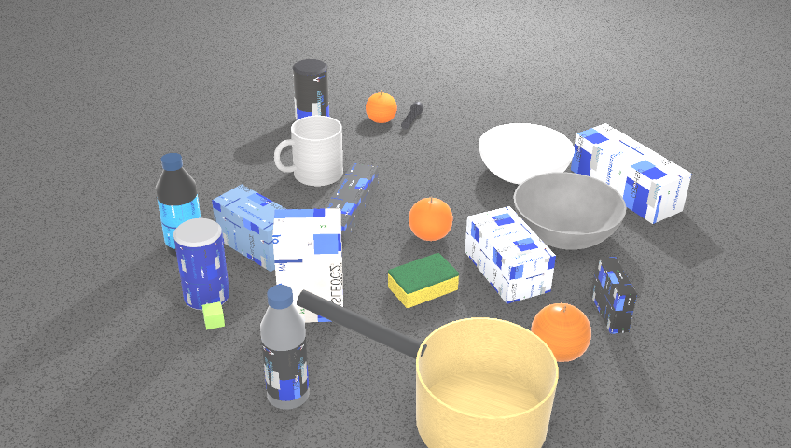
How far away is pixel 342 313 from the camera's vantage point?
110.0 cm

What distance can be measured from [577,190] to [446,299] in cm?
33.2

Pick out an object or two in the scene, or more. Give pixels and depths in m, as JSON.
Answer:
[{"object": "bottle", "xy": [284, 350], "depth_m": 1.061}]

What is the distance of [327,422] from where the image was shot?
1.103m

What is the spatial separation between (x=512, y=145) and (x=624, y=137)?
20.3 cm

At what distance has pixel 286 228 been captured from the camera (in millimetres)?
1175

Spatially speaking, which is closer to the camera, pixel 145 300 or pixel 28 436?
pixel 28 436

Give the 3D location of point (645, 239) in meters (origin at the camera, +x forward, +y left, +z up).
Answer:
(1.426, -0.405, -0.025)

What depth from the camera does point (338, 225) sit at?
1.181 meters

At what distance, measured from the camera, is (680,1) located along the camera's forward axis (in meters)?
2.269

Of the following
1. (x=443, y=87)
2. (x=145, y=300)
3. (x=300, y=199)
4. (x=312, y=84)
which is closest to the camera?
(x=145, y=300)

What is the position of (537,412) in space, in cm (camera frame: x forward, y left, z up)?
(100.7, -16.2, -21.5)

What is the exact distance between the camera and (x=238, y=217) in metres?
1.337

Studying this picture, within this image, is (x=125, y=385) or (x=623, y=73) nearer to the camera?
(x=125, y=385)

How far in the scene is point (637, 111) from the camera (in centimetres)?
178.0

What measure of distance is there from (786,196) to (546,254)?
537mm

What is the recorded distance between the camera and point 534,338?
1099 mm

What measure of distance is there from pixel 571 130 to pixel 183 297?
0.829 m
